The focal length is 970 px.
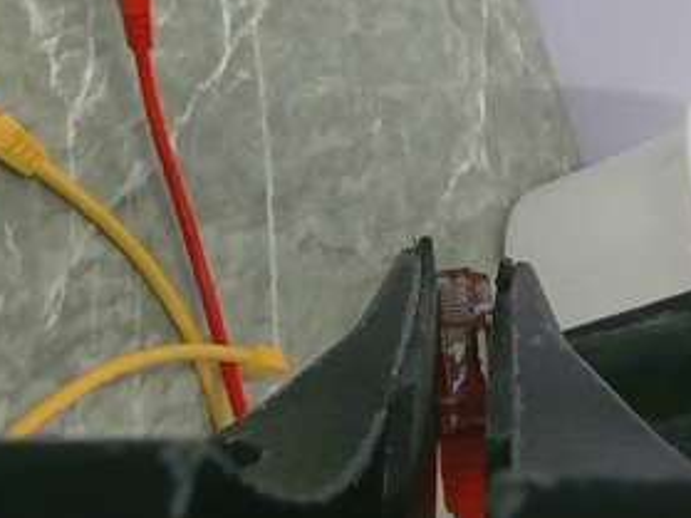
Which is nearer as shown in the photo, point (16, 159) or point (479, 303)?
point (479, 303)

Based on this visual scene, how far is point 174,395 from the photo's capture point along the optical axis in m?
0.39

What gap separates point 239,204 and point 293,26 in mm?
118

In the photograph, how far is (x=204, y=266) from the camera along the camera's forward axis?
0.41 meters

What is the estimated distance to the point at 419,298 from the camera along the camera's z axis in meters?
0.12

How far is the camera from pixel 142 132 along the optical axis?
407 millimetres

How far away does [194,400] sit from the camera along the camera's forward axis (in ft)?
1.30

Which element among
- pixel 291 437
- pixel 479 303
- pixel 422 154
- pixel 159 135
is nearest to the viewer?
pixel 291 437

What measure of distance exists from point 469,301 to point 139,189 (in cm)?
29.4

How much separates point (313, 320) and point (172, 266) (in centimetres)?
8.6

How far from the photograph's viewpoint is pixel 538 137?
28.72 inches

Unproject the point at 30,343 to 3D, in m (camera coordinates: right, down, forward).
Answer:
(-0.101, 0.027, 0.345)

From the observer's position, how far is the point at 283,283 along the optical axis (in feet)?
1.49

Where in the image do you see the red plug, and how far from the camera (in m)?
[461, 330], 0.112 m

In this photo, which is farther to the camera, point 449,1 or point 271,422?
point 449,1

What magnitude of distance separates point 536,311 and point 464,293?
0.01 m

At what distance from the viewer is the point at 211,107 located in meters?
0.44

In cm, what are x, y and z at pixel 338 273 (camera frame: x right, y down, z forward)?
(-0.2, 0.7, 48.6)
